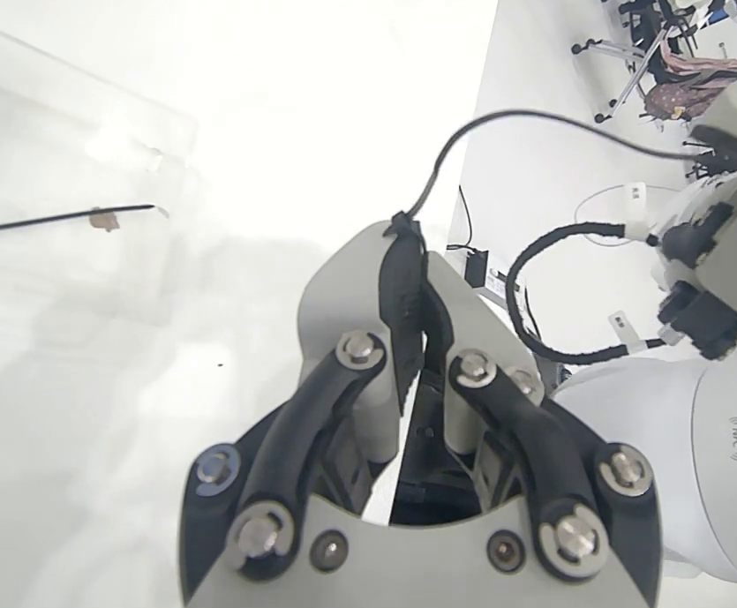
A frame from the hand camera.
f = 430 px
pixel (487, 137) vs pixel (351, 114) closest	Pixel (351, 114)
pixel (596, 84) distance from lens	2.60 metres
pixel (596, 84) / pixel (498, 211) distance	1.73 metres
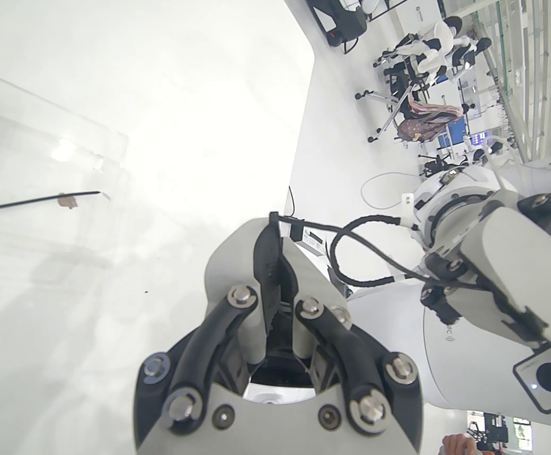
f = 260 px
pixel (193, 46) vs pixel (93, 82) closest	Pixel (93, 82)
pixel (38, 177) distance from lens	0.18 metres
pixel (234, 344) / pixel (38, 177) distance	0.21 metres
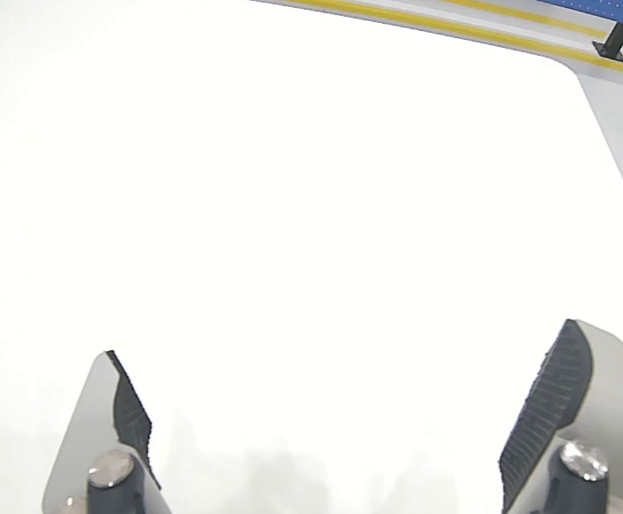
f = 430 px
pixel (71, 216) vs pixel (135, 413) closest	Pixel (135, 413)
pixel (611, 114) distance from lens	1.72 metres
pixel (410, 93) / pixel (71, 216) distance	0.27 metres
